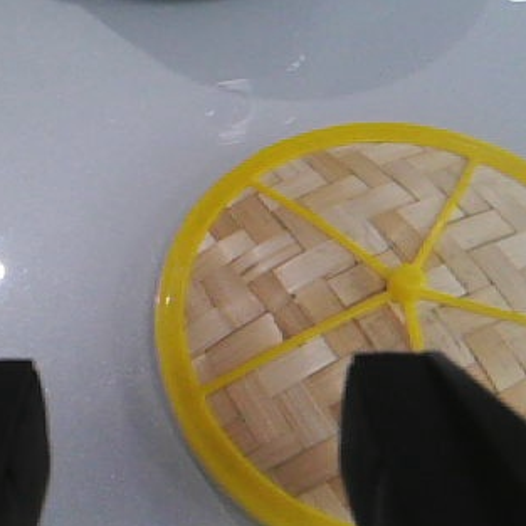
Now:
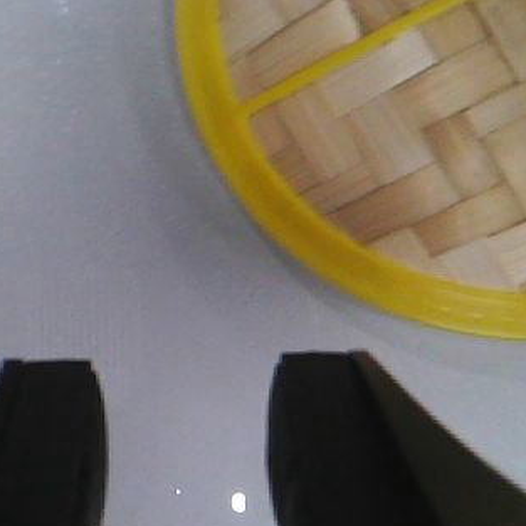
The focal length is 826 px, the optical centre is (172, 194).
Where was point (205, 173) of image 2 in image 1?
[173, 445]
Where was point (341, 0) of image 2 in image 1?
[269, 316]
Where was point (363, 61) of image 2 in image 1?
[286, 357]
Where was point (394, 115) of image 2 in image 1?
[309, 396]
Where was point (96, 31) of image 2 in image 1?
[94, 336]
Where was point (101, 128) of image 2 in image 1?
[94, 409]
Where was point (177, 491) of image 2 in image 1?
out of view
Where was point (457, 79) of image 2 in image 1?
hidden
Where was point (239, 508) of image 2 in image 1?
out of view
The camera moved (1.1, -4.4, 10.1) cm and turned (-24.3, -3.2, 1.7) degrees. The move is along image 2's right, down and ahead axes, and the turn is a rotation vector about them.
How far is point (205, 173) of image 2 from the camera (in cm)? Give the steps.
In image 1: (173, 445)
Lens distortion: small
Corrected for the turn = (173, 445) rotated by (24.3, 3.2, -1.7) degrees = (221, 86)
Disparity in y = 86 − 173 = -87 px
Pixels from centre = 86 − 194 = -108 px
Depth = (focal length × move down − pixels from centre × move ahead) ÷ disparity = (826 × (-4.4) − (-108) × 10.1) ÷ (-87) = (-3634.4 − (-1090.8)) ÷ (-87) = -2543.6 ÷ (-87) = 29.2 cm
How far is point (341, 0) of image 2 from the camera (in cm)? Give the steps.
In image 1: (269, 316)
Lens distortion: small
Corrected for the turn = (269, 316) rotated by (24.3, 3.2, -1.7) degrees = (319, -46)
Disparity in y = -46 − 0 = -46 px
Pixels from centre = -46 − 194 = -240 px
Depth = (focal length × move down − pixels from centre × move ahead) ÷ disparity = (826 × (-4.4) − (-240) × 10.1) ÷ (-46) = (-3634.4 − (-2424)) ÷ (-46) = -1210.4 ÷ (-46) = 26.3 cm
